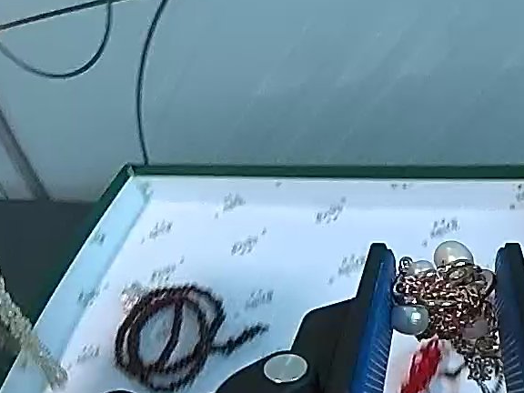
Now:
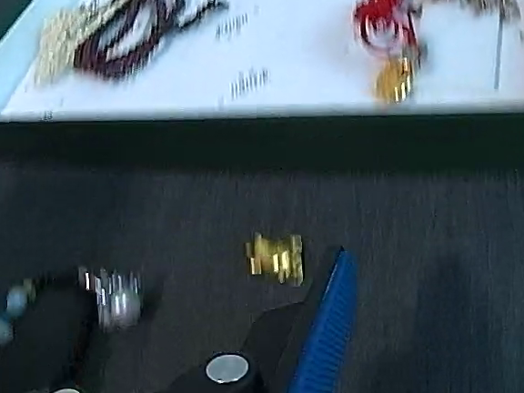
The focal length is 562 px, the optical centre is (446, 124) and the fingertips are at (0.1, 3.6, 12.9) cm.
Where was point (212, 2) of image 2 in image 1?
[252, 327]
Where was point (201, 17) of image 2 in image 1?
[242, 342]
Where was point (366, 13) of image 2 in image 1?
out of view
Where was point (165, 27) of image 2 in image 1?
[207, 347]
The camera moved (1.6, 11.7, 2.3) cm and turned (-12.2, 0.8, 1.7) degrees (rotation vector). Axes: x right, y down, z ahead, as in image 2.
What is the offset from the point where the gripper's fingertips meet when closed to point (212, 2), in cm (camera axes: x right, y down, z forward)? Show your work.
In image 1: (252, 327)
Lens distortion: too large to triangulate
Depth ≈ 27.2 cm
Right of the camera ≈ -12.3 cm
Down from the camera ≈ -6.4 cm
From the fingertips = (right, down, depth) − fingertips = (-12.3, -6.4, 27.2) − (0.1, 3.6, 12.9) = (-12.4, -10.0, 14.3) cm
Between the fingers? no
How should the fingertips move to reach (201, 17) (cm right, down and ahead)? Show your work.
In image 1: (242, 342)
Lens distortion: too large to triangulate
Depth ≈ 27.0 cm
Right of the camera ≈ -12.8 cm
Down from the camera ≈ -5.6 cm
From the fingertips = (right, down, depth) − fingertips = (-12.8, -5.6, 27.0) − (0.1, 3.6, 12.9) = (-12.9, -9.2, 14.1) cm
Between the fingers? no
